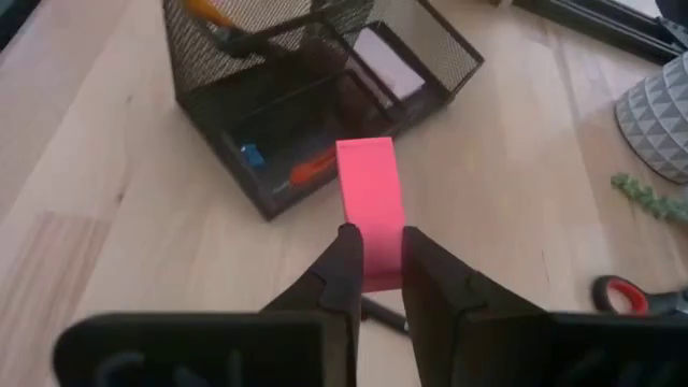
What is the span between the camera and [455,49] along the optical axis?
0.937 feet

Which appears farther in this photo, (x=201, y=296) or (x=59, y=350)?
(x=201, y=296)

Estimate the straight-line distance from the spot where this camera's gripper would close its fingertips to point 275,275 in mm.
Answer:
113

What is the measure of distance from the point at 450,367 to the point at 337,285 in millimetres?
26

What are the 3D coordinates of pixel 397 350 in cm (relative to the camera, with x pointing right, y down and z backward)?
(3.3, 9.6, -21.0)

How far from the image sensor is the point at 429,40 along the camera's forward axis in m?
0.30

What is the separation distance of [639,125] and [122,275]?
0.49 metres

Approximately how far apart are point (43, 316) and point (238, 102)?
152 millimetres

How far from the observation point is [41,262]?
172 millimetres

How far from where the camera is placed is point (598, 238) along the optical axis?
1.010ft

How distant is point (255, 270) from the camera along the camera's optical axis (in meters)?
0.20

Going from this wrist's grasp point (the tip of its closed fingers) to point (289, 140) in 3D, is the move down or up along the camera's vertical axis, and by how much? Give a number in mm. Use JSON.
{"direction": "up", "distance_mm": 54}

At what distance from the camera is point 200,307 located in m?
0.19

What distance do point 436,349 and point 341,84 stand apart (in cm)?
21.0

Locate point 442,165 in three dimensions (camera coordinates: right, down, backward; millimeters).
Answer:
(82, -23, -286)

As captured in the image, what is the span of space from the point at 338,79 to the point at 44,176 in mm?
185

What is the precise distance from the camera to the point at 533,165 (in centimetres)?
32.2

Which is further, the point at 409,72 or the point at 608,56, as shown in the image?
the point at 608,56

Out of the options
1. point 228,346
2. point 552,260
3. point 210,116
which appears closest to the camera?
point 228,346

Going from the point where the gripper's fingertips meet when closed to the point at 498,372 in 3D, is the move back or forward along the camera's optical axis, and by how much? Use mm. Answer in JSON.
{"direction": "back", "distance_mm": 61}

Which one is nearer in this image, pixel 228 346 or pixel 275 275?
pixel 228 346

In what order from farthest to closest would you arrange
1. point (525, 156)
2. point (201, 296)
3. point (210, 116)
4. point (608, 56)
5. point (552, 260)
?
1. point (608, 56)
2. point (525, 156)
3. point (552, 260)
4. point (210, 116)
5. point (201, 296)

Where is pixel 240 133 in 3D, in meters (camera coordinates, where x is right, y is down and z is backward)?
(-0.066, -0.038, -0.224)

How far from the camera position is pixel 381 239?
0.11 m

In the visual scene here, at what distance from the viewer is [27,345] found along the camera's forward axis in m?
0.16

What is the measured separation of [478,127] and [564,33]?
0.26 meters

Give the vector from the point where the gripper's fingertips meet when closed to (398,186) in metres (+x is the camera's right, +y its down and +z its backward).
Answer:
(0.007, -0.021, -0.003)
